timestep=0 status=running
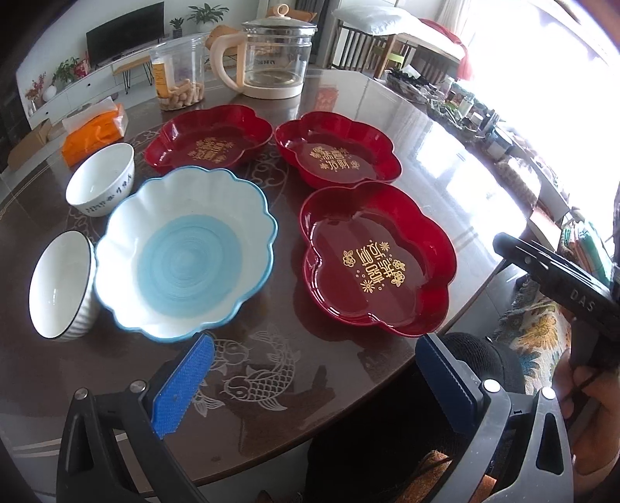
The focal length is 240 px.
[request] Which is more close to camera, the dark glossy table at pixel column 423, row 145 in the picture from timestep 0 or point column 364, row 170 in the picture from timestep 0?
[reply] point column 364, row 170 in the picture from timestep 0
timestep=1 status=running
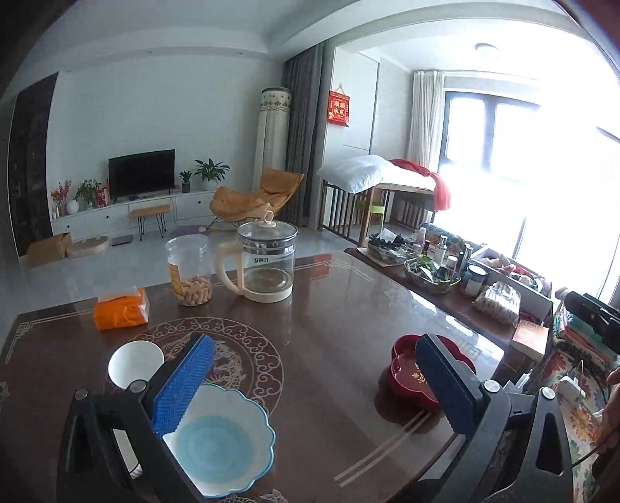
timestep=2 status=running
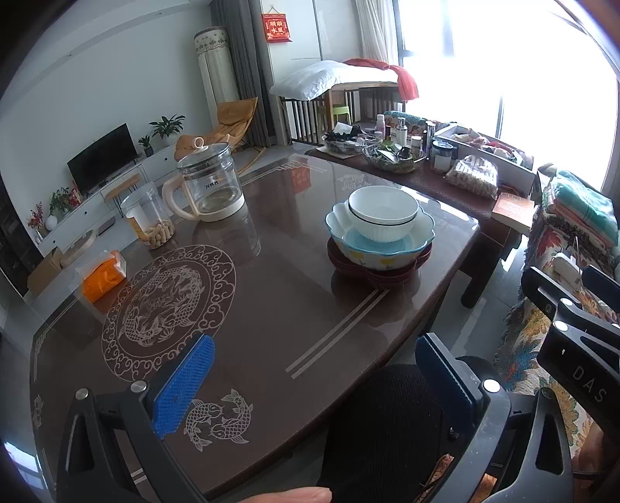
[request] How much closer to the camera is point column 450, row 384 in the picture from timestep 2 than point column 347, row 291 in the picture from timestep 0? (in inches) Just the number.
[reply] 6.7
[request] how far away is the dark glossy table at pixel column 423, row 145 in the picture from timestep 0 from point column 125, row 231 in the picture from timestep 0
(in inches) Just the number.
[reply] 21.4
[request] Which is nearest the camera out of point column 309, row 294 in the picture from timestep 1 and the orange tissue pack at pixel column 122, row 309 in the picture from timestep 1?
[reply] orange tissue pack at pixel column 122, row 309 in the picture from timestep 1
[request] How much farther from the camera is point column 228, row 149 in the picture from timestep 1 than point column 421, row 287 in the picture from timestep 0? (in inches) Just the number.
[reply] 92.7
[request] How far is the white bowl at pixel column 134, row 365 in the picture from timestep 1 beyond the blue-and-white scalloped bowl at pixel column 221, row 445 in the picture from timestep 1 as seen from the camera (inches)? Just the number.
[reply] 2.5
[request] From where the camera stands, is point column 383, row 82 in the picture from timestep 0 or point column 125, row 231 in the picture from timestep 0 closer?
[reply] point column 125, row 231 in the picture from timestep 0
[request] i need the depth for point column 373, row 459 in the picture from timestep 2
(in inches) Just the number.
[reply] 7.1
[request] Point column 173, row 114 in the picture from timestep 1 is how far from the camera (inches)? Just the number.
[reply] 80.5
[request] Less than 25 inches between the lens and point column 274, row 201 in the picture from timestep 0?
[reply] yep
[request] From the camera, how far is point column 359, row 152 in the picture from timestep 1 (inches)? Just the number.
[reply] 106.3
